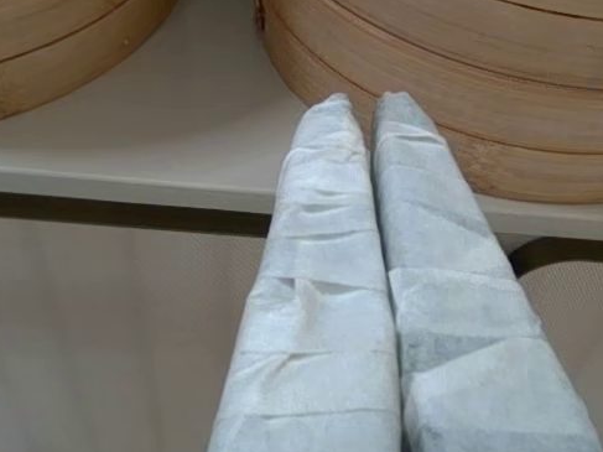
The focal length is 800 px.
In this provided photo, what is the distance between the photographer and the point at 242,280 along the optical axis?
1.211 ft

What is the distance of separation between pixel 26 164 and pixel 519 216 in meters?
0.20

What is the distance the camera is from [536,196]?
314 millimetres

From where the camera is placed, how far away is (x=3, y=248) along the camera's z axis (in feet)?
1.20

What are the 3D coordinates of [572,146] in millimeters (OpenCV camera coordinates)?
(99, -29, 293)

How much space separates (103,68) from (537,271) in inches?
8.54

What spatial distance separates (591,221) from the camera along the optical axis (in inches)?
12.45

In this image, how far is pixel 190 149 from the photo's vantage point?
34.4 cm

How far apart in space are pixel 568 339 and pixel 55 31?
27.6cm

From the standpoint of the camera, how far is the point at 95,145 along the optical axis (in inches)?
13.55

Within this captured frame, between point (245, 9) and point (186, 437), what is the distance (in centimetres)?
27.2

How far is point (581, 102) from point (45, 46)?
0.22 meters

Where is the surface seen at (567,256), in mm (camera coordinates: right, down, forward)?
(111, 12, 337)

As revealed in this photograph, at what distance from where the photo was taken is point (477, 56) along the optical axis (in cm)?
27.3

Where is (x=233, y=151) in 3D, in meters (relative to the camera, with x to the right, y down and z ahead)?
(-0.029, -0.032, 0.344)

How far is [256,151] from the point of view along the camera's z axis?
0.34 m

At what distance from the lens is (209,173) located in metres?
0.34
